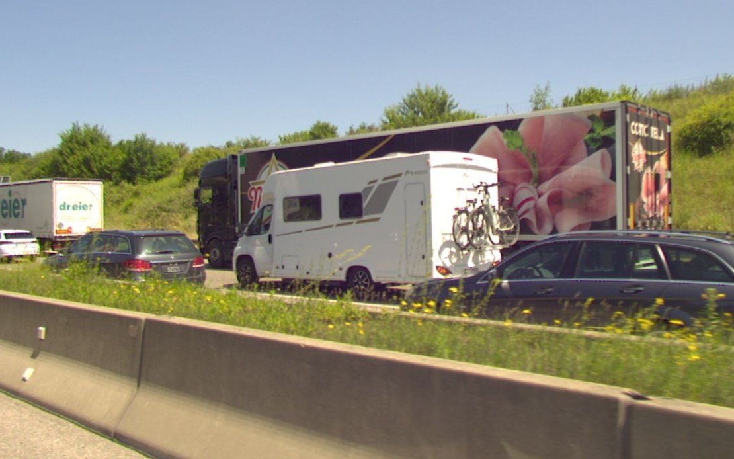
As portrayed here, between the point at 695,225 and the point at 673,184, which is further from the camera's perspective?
the point at 673,184

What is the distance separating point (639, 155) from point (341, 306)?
694 cm

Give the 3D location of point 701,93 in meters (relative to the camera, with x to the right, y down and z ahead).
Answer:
(17.14, -6.75, 33.07)

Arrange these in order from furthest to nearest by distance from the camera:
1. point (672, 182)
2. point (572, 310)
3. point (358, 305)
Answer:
point (672, 182), point (358, 305), point (572, 310)

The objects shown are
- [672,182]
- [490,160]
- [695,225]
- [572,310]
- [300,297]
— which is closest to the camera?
[572,310]

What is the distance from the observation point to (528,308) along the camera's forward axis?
694 centimetres

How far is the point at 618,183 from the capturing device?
13498 mm

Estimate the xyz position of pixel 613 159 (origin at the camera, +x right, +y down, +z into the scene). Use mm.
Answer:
(5154, -1429, 13561)

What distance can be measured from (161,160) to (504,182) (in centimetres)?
5297

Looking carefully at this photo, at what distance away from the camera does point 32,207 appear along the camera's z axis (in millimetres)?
35464

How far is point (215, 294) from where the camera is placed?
15.1 m

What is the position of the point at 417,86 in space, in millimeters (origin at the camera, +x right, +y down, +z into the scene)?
(2688, -7279, 34473)

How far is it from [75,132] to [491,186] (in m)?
65.8

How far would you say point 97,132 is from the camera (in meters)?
70.2

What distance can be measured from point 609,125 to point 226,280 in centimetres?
973

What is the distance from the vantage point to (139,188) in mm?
57377

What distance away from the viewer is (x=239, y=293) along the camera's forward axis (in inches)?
605

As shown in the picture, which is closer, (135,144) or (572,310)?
(572,310)

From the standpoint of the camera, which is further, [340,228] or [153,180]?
[153,180]

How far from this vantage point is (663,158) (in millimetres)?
14639

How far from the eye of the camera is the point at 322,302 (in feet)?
42.8

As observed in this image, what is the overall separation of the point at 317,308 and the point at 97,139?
6556 centimetres

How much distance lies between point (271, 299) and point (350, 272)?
1.70m
